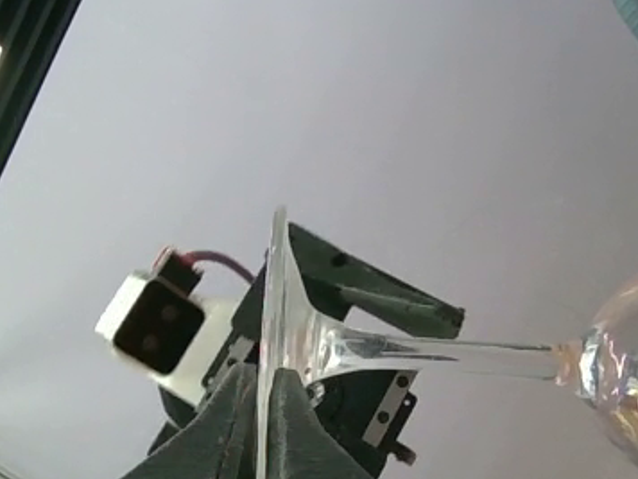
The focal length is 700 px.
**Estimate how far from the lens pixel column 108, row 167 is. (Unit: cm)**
roughly 86 cm

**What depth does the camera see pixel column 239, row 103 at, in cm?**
roughly 84 cm

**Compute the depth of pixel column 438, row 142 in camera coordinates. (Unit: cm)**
roughly 82 cm

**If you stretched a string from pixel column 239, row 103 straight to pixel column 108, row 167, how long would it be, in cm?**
roughly 18 cm

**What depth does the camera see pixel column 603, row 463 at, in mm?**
roughly 820 mm

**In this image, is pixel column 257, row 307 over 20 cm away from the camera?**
yes

